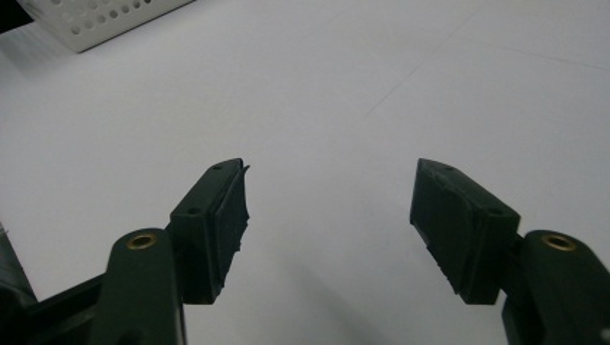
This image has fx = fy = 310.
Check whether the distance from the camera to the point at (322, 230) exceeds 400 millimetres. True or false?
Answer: false
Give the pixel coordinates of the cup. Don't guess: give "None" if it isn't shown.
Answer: None
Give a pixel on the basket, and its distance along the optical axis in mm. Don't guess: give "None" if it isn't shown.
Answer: (94, 22), 346 millimetres
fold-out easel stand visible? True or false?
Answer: false
